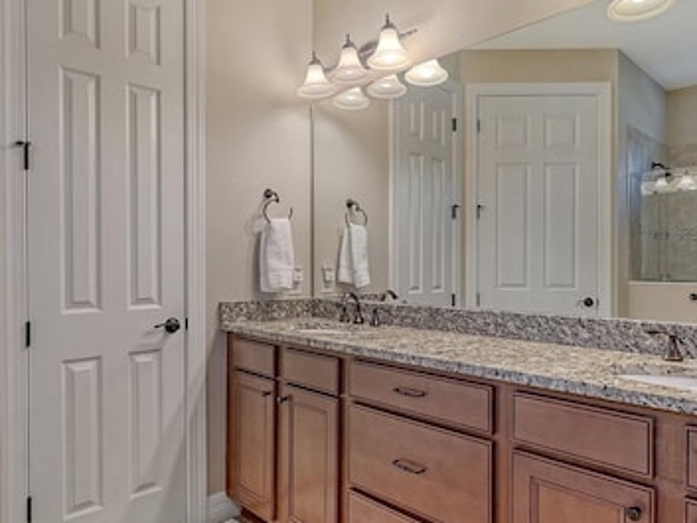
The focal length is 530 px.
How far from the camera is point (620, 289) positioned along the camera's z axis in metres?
1.82

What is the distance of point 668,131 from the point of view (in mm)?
1752

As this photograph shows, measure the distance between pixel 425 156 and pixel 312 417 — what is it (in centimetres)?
124

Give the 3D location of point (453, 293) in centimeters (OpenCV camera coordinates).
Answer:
(44, 13, 228)

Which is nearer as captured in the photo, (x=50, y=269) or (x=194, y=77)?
(x=50, y=269)

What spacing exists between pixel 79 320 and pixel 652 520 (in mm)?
1930

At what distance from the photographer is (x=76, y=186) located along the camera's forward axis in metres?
2.02

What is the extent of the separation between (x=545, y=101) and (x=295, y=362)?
4.55 feet

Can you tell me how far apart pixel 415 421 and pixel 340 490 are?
0.47 meters

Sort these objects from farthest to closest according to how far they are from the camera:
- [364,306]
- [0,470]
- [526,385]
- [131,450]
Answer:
[364,306]
[131,450]
[0,470]
[526,385]

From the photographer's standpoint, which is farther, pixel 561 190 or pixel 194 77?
pixel 194 77

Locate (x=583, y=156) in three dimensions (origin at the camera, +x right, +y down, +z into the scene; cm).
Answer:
(84, -38, 194)

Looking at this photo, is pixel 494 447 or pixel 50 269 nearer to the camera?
pixel 494 447

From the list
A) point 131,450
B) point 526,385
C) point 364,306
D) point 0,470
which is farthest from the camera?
point 364,306

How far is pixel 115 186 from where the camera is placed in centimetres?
214

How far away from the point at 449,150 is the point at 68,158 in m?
1.54

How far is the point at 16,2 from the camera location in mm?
1867

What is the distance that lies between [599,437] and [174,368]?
1.70 metres

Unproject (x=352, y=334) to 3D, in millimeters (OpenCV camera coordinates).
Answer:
(13, 300, 2187)

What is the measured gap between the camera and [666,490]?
1184 millimetres

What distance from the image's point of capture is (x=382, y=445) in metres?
1.76

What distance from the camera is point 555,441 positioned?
4.45 feet

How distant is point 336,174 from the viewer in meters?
2.80
